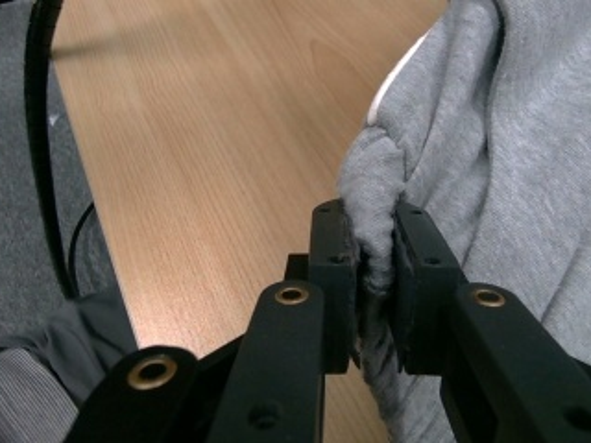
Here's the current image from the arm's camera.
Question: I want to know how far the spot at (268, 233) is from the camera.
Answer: ~18 cm.

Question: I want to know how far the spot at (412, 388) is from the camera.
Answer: ~10 cm.

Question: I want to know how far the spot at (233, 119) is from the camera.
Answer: ~21 cm.

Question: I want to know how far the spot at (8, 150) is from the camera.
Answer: ~101 cm.

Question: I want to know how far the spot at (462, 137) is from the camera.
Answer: ~15 cm.

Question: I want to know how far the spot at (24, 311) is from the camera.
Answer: ~82 cm.

